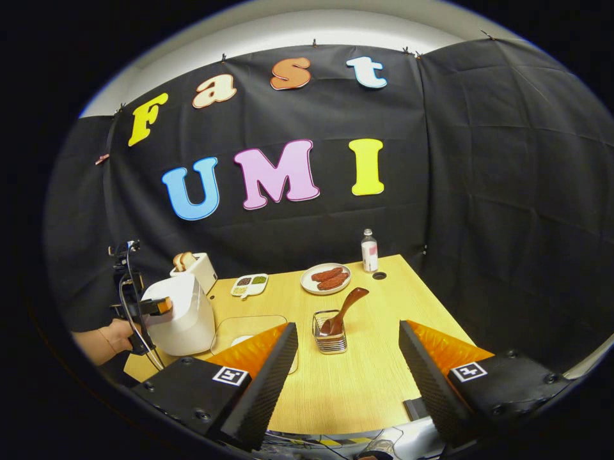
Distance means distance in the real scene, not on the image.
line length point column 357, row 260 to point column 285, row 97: 100.3 centimetres
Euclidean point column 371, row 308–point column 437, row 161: 84.1 centimetres
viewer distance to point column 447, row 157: 74.7 centimetres
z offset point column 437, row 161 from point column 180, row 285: 21.0 centimetres
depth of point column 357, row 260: 101.1 centimetres
